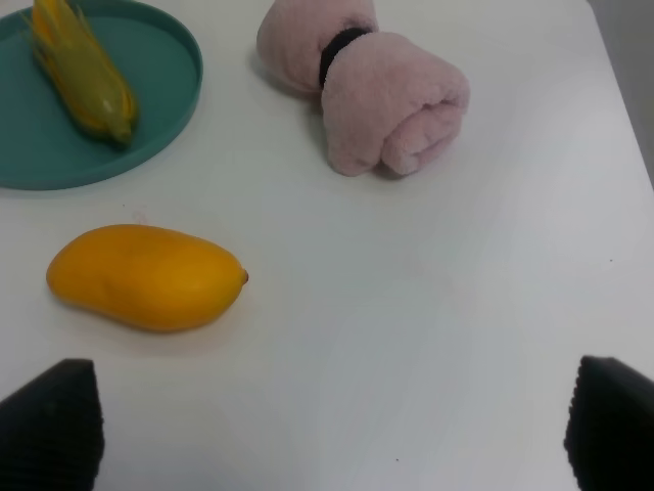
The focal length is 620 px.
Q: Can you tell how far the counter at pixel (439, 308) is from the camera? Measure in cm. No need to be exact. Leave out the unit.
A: 42
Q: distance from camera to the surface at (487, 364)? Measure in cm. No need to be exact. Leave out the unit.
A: 40
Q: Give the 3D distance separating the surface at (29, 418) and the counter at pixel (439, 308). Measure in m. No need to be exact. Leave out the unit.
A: 0.35
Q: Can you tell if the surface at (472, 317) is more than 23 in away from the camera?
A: no
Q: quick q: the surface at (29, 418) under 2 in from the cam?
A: no
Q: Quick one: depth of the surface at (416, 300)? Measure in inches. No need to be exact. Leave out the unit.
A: 17
